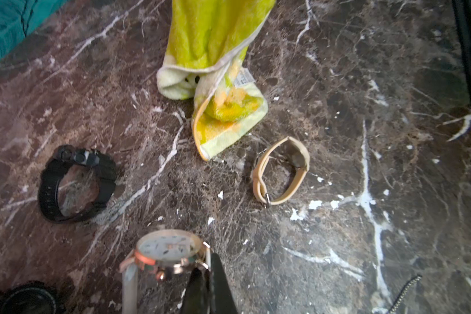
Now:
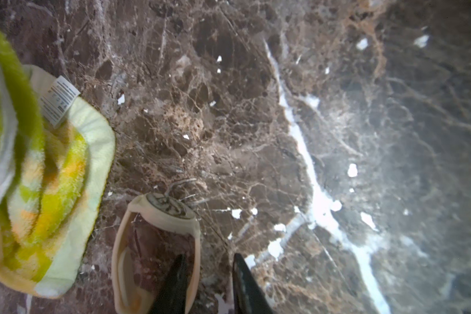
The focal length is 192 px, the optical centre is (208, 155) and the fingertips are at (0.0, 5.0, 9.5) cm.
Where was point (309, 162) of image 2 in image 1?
[366, 178]
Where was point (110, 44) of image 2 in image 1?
[280, 72]
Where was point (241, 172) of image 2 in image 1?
[329, 164]
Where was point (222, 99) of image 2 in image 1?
[332, 129]
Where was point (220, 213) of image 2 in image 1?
[311, 174]
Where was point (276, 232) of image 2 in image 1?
[337, 198]
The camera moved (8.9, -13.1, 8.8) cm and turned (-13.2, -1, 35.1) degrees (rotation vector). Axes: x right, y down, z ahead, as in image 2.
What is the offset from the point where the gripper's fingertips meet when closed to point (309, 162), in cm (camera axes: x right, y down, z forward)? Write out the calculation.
Same point in image 1: (366, 178)
Lens distortion: small
Corrected for the turn = (366, 178) rotated by (13.2, 1, -35.1) degrees = (351, 33)
Shift in y = 33 - 162 = -129 px
Pixels from centre = 33 - 155 = -122 px
Depth = (focal length * move down - pixels from centre * move ahead) / shift = (192 * (-13.1) - (-122) * 8.8) / (-129) = (-2515.2 - (-1073.6)) / (-129) = -1441.6 / (-129) = 11.2 cm
Right of the camera = (x - centre x) * depth / focal length = (309 - 208) * 11.2 / 192 = 5.9 cm
Down from the camera = (y - centre y) * depth / focal length = (162 - 155) * 11.2 / 192 = 0.4 cm
Offset = (right, down, depth) - fingertips = (5.9, 0.4, 11.2) - (0.0, 5.0, 9.5) = (5.9, -4.6, 1.7) cm
Would closing now pinch that exact spot? no
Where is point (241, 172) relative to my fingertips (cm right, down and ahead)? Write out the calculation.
Same point in image 1: (329, 164)
Lens distortion: small
Corrected for the turn = (329, 164) rotated by (13.2, 1, -35.1) degrees = (309, 44)
Shift in y = 44 - 172 = -128 px
Pixels from centre = 44 - 155 = -111 px
Depth = (focal length * move down - pixels from centre * move ahead) / shift = (192 * (-13.1) - (-111) * 8.8) / (-128) = (-2515.2 - (-976.8)) / (-128) = -1538.4 / (-128) = 12.0 cm
Right of the camera = (x - centre x) * depth / focal length = (241 - 208) * 12.0 / 192 = 2.1 cm
Down from the camera = (y - centre y) * depth / focal length = (172 - 155) * 12.0 / 192 = 1.1 cm
Offset = (right, down, depth) - fingertips = (2.1, 1.1, 12.0) - (0.0, 5.0, 9.5) = (2.1, -3.9, 2.5) cm
Would closing now pinch that exact spot? no
